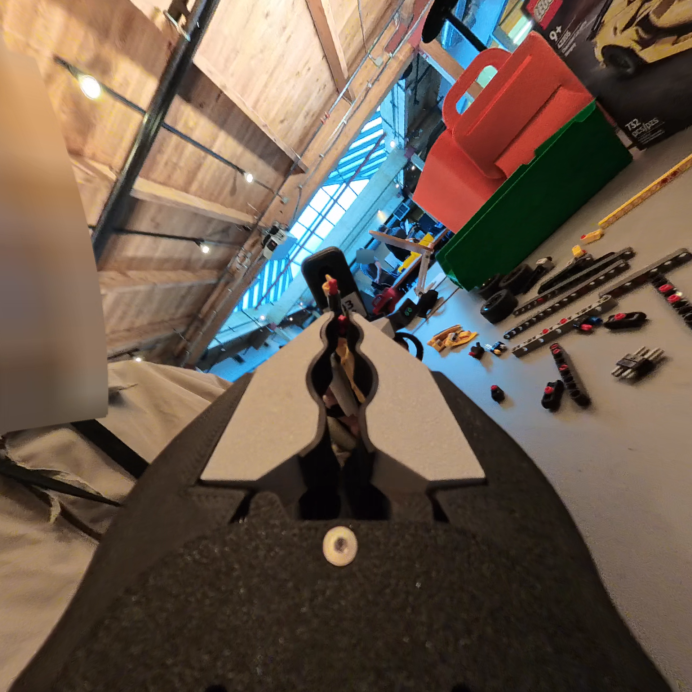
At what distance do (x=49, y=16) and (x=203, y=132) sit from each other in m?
1.472

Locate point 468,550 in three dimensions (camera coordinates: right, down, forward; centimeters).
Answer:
(2.1, 3.5, 4.9)

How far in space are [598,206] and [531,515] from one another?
0.511 metres

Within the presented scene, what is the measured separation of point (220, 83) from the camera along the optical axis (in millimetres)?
2652

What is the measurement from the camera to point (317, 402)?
85 millimetres

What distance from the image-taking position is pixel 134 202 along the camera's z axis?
10.168ft

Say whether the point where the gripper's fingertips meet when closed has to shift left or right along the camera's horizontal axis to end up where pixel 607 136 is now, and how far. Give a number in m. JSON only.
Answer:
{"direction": "right", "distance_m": 0.372}

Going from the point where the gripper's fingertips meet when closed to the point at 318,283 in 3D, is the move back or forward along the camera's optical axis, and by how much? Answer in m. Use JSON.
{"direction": "forward", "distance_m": 0.137}

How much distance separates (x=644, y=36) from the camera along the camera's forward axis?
321mm

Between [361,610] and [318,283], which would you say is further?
[318,283]

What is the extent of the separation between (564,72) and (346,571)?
35.97 inches

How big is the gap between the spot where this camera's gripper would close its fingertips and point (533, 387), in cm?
18.1

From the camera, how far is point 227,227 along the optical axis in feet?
15.365

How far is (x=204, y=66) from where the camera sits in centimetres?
242.8

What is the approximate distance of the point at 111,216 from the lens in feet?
8.364

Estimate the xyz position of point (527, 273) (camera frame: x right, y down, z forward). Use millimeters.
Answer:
(243, -97, 388)

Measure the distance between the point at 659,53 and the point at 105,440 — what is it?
709mm

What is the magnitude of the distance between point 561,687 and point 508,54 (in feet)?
3.033

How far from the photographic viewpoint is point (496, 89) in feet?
1.977

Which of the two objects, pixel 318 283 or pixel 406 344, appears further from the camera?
pixel 406 344

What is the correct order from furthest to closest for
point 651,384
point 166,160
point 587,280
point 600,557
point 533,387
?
point 166,160 → point 587,280 → point 533,387 → point 651,384 → point 600,557

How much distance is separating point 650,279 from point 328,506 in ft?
1.009

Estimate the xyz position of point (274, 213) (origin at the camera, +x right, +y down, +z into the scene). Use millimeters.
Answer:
(-1231, -2280, 4997)

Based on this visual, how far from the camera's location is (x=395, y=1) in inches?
151.17

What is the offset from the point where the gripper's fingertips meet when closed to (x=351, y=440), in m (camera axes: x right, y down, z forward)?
(0.007, 0.119, 0.166)

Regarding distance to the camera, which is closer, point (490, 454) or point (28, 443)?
point (490, 454)

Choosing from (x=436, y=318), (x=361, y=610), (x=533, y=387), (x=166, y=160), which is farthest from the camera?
(x=166, y=160)
